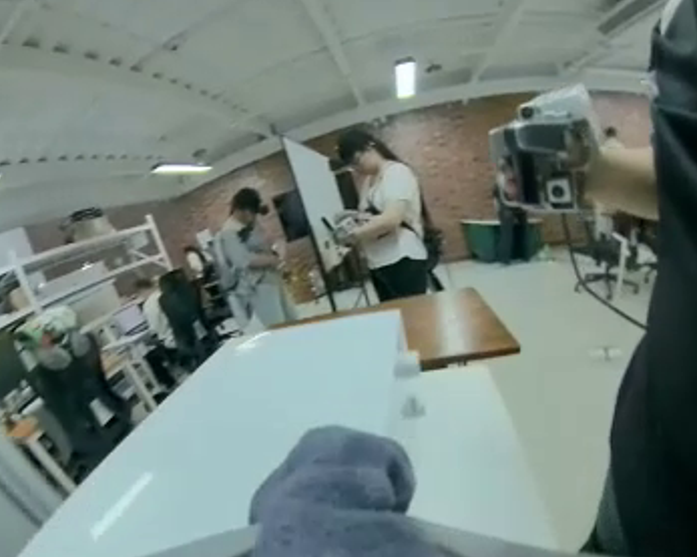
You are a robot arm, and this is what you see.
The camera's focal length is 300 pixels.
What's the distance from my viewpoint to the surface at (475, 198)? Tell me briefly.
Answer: The distance between the lens and the surface at (475, 198) is 4431 millimeters.
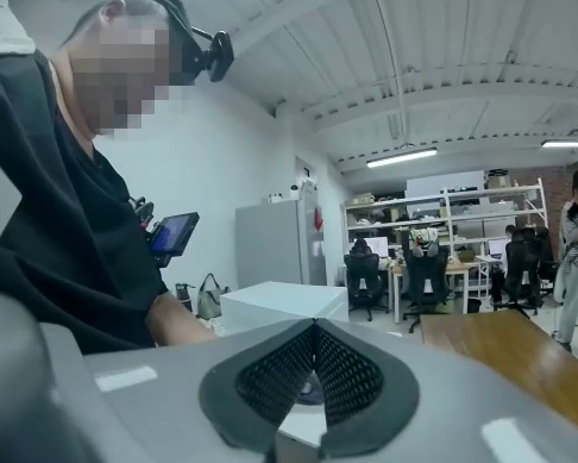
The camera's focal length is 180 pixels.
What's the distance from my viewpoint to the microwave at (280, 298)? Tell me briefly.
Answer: The distance between the lens and the microwave at (280, 298) is 643 millimeters.
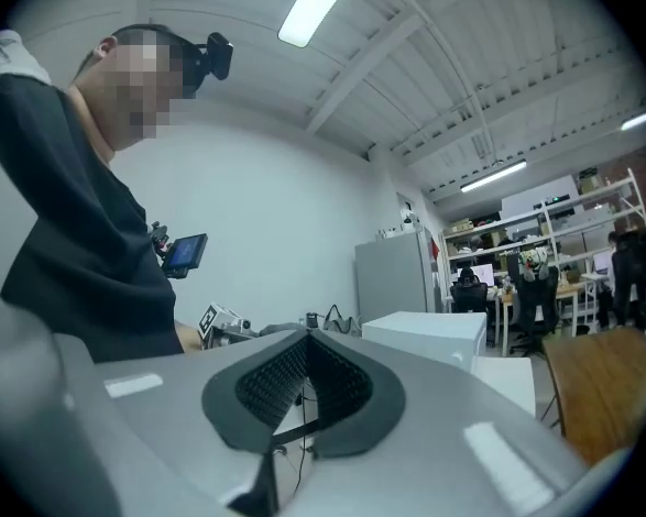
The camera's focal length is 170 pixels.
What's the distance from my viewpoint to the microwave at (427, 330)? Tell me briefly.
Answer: The distance between the lens and the microwave at (427, 330) is 506 millimeters.
